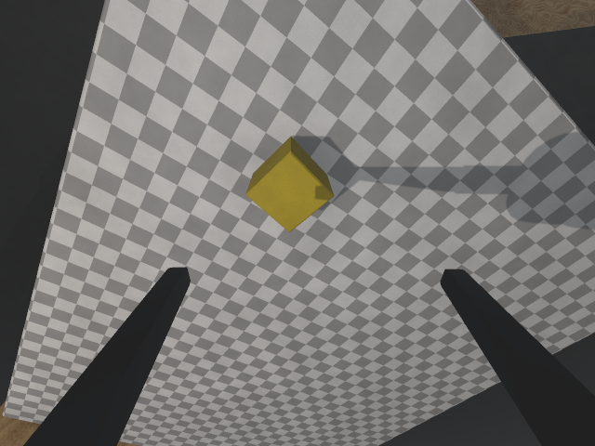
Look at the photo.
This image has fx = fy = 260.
d(the block at 289,186, pixel 333,24): 110 mm
pixel 74,220 z-depth: 247 mm
pixel 305,141 compared to the block at 289,186, nearer: the block at 289,186
closest to lens, pixel 333,24 or pixel 197,243: pixel 333,24
distance from camera to pixel 17,62: 914 mm
pixel 235,92 depth value: 195 mm
pixel 461,57 camera depth: 186 mm
direct distance pixel 461,57–pixel 235,92: 163 mm
